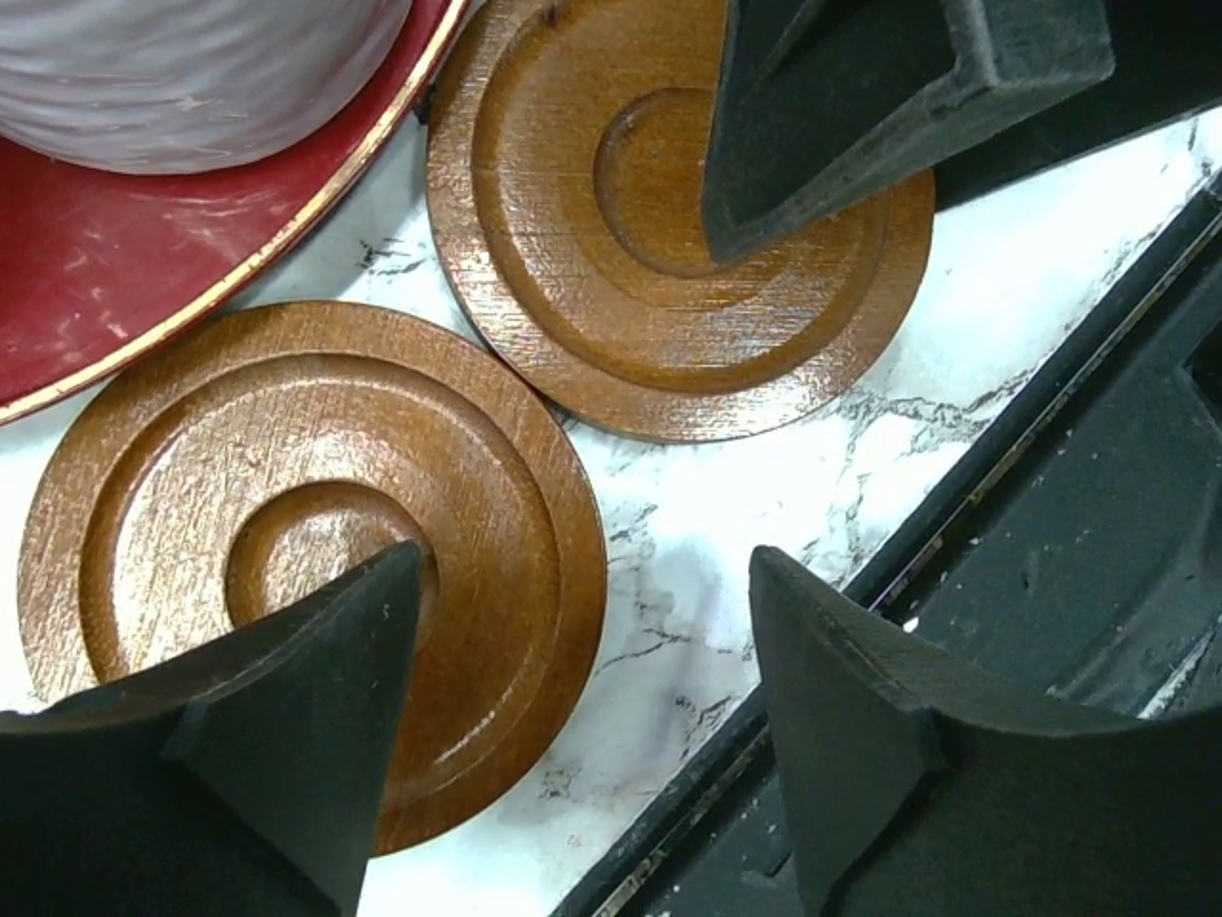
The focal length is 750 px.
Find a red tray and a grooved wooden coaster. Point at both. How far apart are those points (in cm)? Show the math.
Red tray: at (111, 258), depth ≈ 14.5 cm
Grooved wooden coaster: at (298, 438), depth ≈ 14.5 cm
Offset across the image ≈ 5.1 cm
Depth offset = 14.5 - 14.5 = 0.0 cm
Straight-line distance = √(offset across the image² + depth offset²) = √(5.1² + 0.0²) = 5.1 cm
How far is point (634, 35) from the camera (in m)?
0.156
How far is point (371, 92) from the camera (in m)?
0.149
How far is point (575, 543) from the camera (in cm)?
15.2
